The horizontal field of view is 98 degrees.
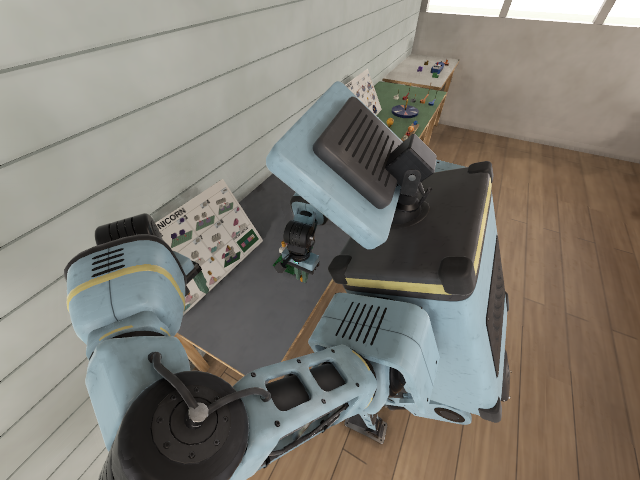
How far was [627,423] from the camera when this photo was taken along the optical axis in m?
1.367

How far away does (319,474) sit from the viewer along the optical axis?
124.1 centimetres

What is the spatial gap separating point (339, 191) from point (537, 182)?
318.6 centimetres

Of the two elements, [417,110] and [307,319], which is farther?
[417,110]

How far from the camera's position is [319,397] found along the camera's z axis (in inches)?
12.00

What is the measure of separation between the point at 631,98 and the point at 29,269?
4.501 meters

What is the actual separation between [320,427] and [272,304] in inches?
26.55

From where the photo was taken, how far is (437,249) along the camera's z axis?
1.469 ft

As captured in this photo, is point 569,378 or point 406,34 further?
point 406,34

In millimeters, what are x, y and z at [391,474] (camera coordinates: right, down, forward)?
(318, 1043, 1240)

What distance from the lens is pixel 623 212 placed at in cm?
243.9

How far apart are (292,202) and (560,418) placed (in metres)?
1.713

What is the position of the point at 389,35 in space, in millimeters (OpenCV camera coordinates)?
(618, -1818, 2479)

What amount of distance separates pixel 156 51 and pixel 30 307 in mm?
807

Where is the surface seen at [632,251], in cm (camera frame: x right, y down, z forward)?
(238.7, 8.8, 213.0)

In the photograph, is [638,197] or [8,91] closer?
[8,91]

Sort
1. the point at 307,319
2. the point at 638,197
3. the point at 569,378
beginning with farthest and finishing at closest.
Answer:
the point at 638,197 > the point at 569,378 > the point at 307,319

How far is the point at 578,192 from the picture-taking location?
2.638 meters

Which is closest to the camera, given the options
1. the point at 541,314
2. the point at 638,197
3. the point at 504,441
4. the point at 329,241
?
the point at 329,241

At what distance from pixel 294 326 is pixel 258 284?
8.81 inches

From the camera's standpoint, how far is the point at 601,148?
3047 millimetres

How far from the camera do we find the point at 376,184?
44.7 cm

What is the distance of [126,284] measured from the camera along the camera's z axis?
292 millimetres
